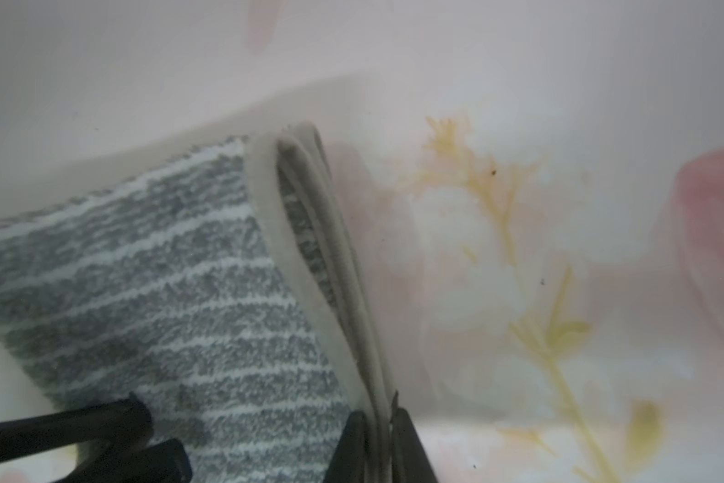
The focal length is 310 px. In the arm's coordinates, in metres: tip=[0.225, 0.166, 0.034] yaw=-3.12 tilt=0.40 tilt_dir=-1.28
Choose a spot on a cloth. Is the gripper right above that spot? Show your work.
Cloth: pixel (170, 289)
Where the gripper would land: (377, 429)
Error right in the picture ~ -0.066 m
Error up in the picture ~ 0.039 m
Picture right, in the arm's axes = (cos(yaw), sin(yaw)) = (cos(-3.12), sin(-3.12)) = (-1.000, -0.022)
Picture up, in the arm's axes = (-sin(yaw), cos(yaw)) = (0.022, -1.000)
Move = error right * picture right + error up * picture up = -0.066 * (-1.000, -0.022) + 0.039 * (0.022, -1.000) = (0.067, -0.038) m
Target = tip + move = (0.225, 0.166) + (0.067, -0.038) = (0.292, 0.128) m
Length of the move = sqrt(0.067**2 + (-0.038)**2) = 0.077 m
Lined up (within 0.02 m)? 0.077 >= 0.02, so no
